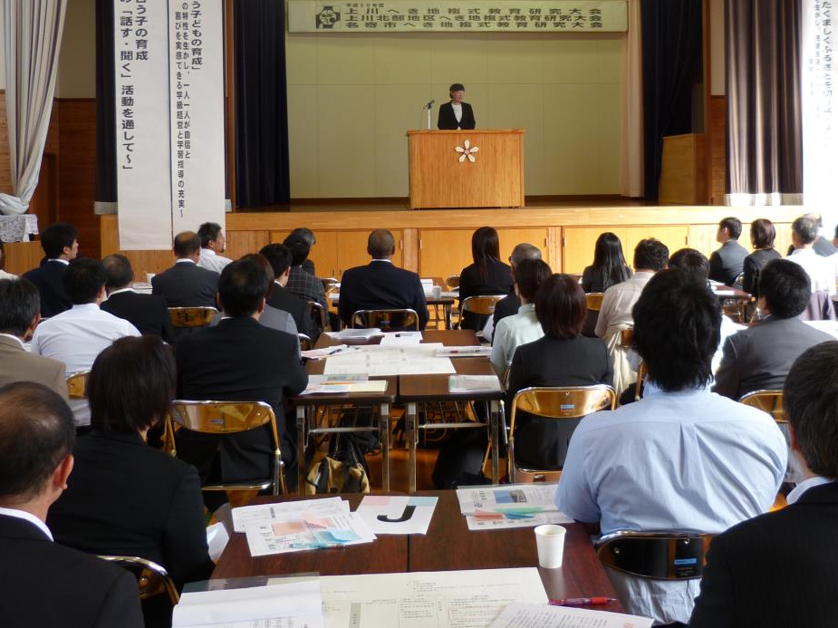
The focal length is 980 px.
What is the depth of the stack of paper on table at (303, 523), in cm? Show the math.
Edge pixels: (234, 531), (361, 517)
Actual size ≈ 27.7 cm
Size in pixels = sqrt((361 - 234)^2 + (531 - 517)^2) = 128 px
Distance = focal length * actual size / size in pixels = 980 * 27.7 / 128 = 212.1 cm
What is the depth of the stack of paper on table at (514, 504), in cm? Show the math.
Edge pixels: (455, 492), (572, 520)
Actual size ≈ 27.5 cm
Size in pixels = sqrt((572 - 455)^2 + (520 - 492)^2) = 120 px
Distance = focal length * actual size / size in pixels = 980 * 27.5 / 120 = 224.6 cm
